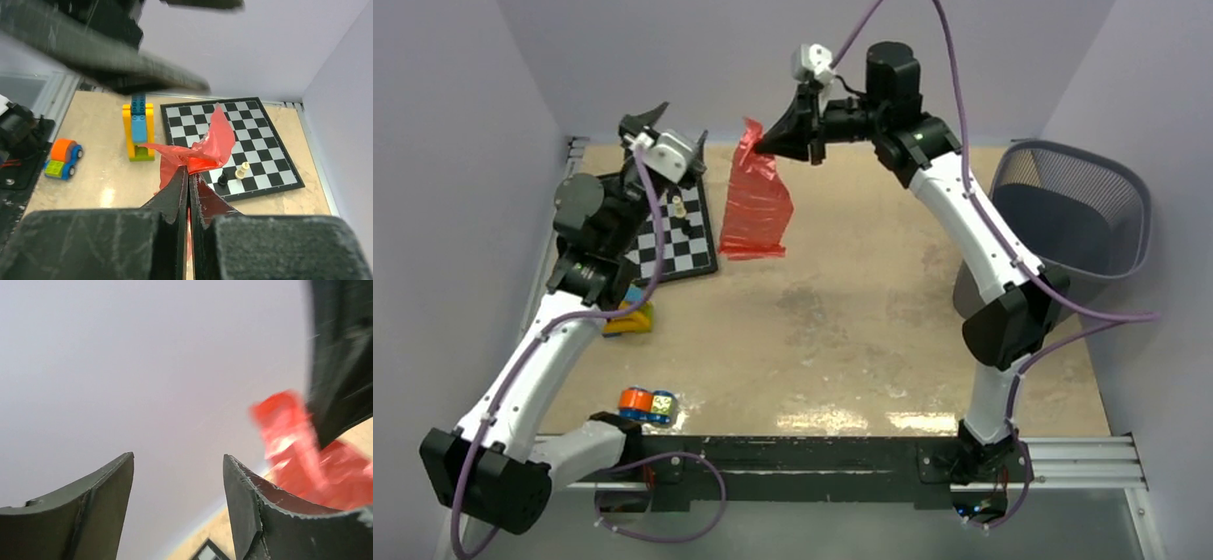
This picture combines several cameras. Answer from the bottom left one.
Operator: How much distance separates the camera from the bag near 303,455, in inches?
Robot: Approx. 5.6in.
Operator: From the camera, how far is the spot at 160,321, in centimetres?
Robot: Approx. 50.1cm.
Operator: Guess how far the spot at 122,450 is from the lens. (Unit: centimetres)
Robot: Approx. 56.6cm.
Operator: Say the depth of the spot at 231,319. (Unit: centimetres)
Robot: Approx. 55.8cm.
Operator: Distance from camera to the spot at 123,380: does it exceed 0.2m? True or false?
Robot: True.
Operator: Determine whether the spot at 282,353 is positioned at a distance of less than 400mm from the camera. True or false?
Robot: False.
